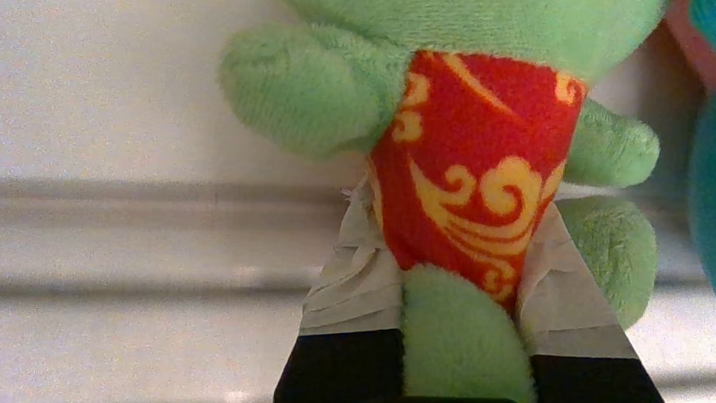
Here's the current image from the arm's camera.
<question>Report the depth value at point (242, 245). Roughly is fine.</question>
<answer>~7 in</answer>
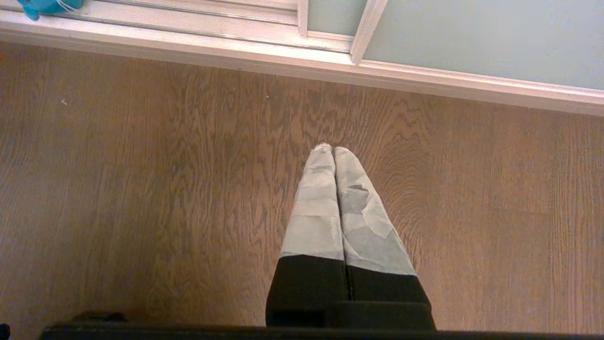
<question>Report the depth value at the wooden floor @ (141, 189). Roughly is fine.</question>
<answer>~24 in</answer>
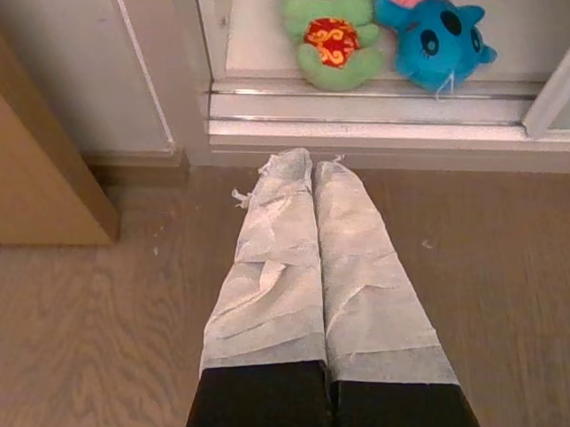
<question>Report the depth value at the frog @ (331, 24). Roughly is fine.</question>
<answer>~29 in</answer>
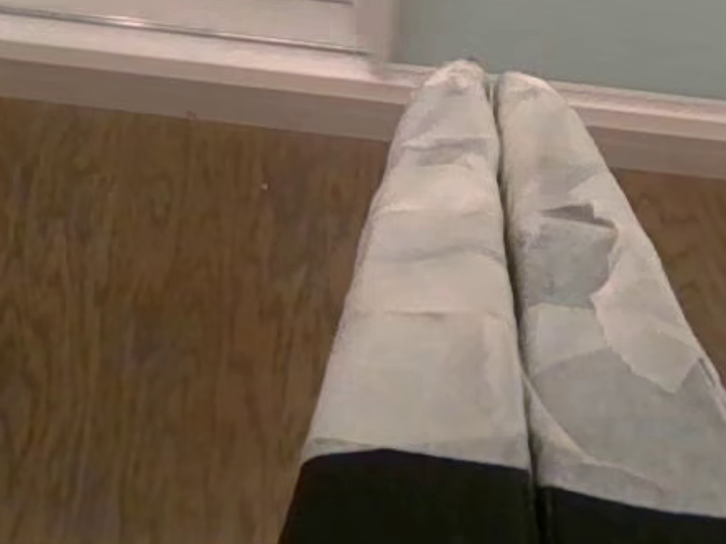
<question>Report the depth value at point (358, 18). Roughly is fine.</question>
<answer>~27 in</answer>
